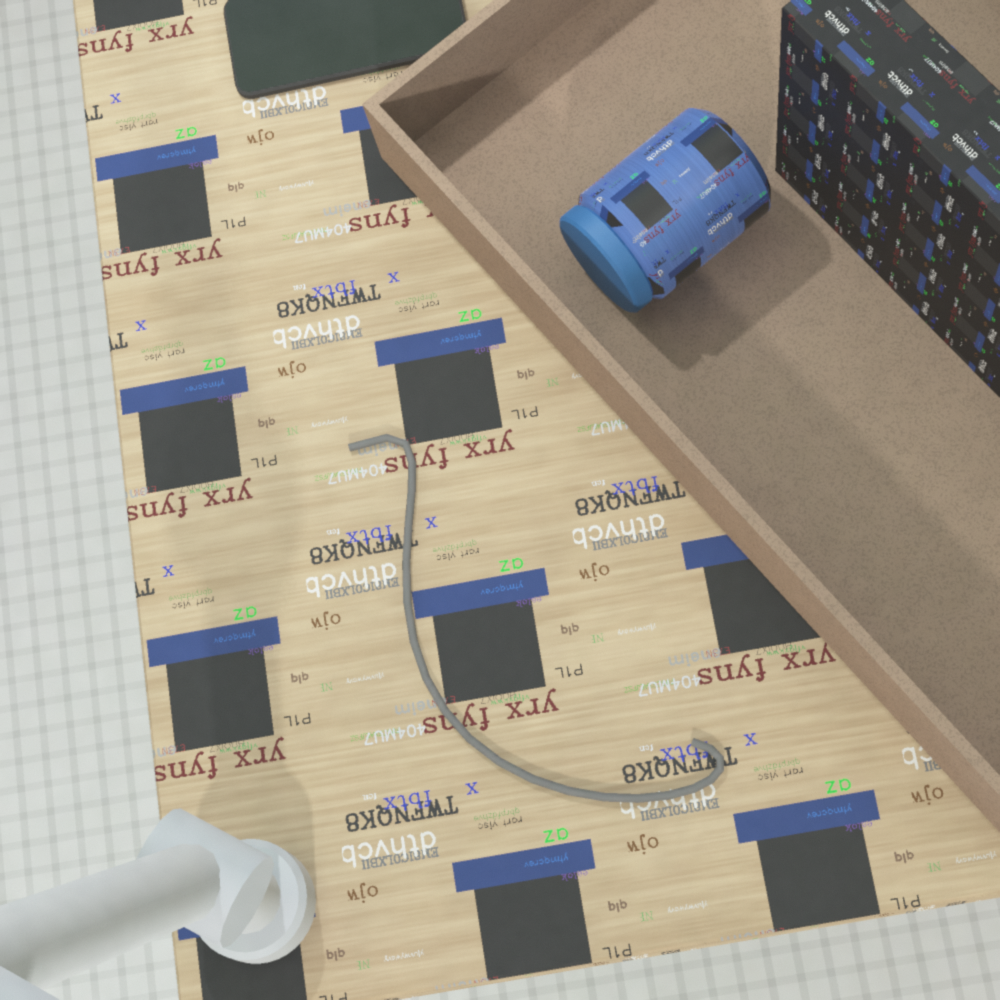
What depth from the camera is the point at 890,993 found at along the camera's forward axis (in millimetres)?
2070

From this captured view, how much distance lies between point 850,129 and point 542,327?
0.784 feet

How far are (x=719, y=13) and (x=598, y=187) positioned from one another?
188 millimetres

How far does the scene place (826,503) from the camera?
125.4 centimetres

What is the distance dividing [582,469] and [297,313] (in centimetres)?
21.6

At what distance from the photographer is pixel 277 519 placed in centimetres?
129.3

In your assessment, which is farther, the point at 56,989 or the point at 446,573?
the point at 56,989

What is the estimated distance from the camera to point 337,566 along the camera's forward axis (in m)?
1.280

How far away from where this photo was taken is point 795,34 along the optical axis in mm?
1138

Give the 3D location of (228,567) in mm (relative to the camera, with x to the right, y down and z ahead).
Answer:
(-170, 42, 1288)

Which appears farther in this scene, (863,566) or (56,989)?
(56,989)

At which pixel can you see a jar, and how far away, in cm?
(666, 209), 123.6 cm

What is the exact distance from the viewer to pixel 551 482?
128.1cm

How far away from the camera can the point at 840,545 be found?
124.6 cm

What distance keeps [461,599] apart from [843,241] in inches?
13.07

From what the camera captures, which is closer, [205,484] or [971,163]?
[971,163]

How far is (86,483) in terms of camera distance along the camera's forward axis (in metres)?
2.326

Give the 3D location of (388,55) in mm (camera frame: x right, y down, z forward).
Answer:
(-74, -296, 1371)
